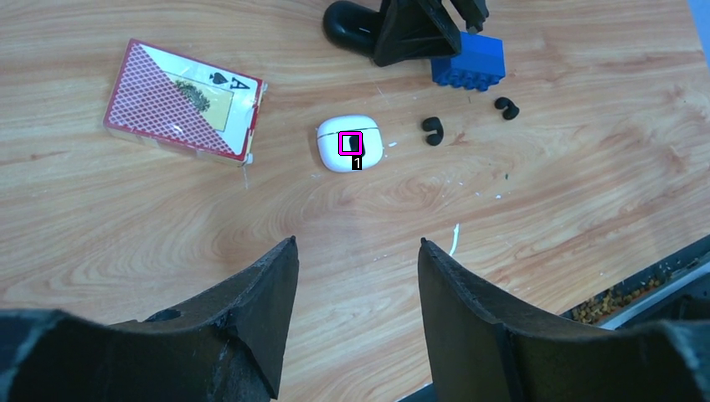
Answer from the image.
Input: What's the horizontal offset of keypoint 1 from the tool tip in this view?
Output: 0.8 centimeters left
